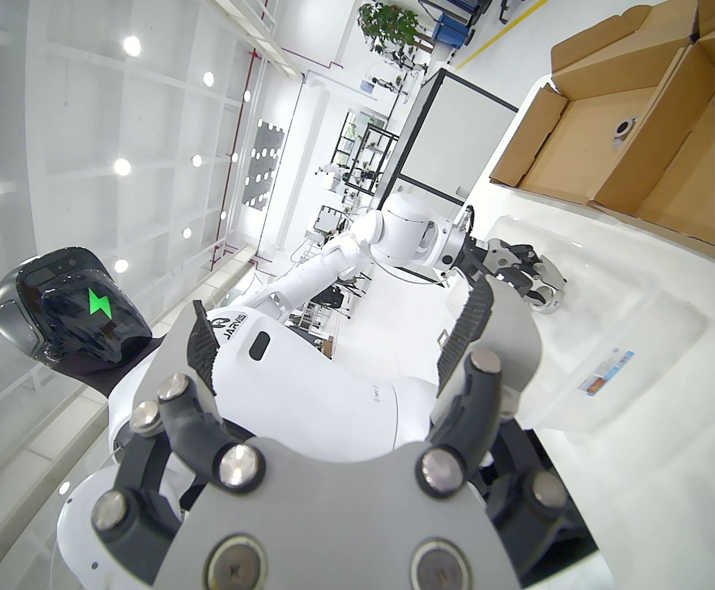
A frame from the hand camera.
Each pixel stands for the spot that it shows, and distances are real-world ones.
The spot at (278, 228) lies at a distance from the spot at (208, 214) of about 1.53 m.
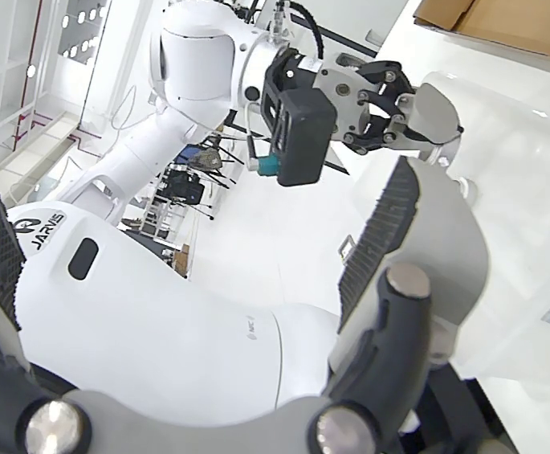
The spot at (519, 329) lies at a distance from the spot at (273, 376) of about 0.27 m.
